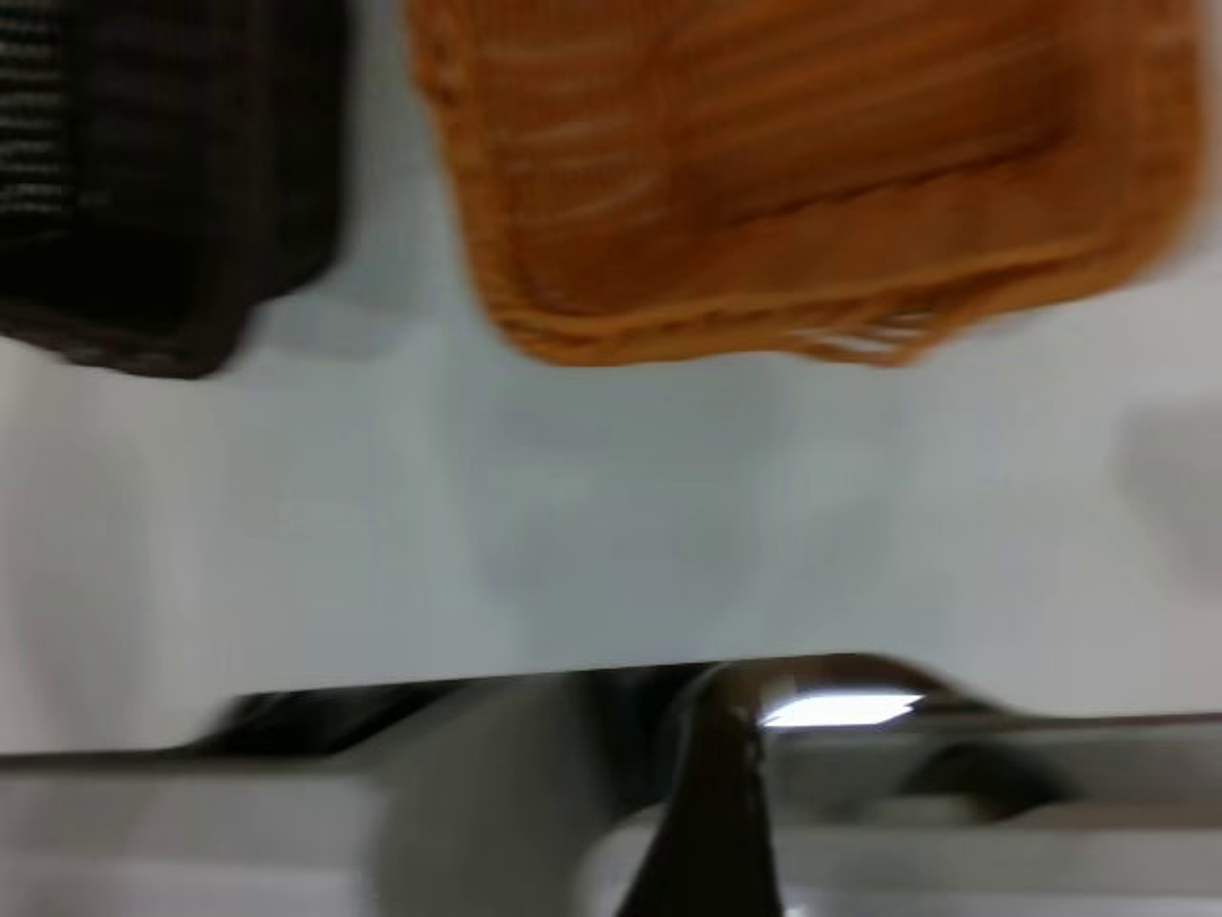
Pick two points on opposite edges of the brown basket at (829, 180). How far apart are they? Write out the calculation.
True size ≈ 21.6 cm
Opposite edges: (455, 182), (1196, 182)
Apparent size = 1196 − 455 = 741 px
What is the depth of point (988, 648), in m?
0.389
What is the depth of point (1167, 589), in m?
0.357
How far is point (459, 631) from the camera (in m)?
0.506
